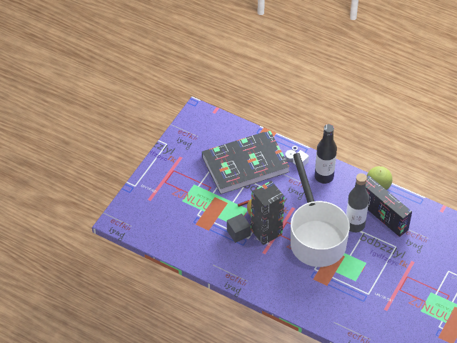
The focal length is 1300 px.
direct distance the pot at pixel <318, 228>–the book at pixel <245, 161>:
0.32 m
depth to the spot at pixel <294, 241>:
3.74 m
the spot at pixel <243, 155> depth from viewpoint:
3.98 m
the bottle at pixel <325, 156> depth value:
3.85 m
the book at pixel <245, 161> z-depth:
3.97 m
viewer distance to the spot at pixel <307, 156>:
3.97 m
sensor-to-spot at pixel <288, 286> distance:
3.73 m
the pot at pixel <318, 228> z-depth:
3.85 m
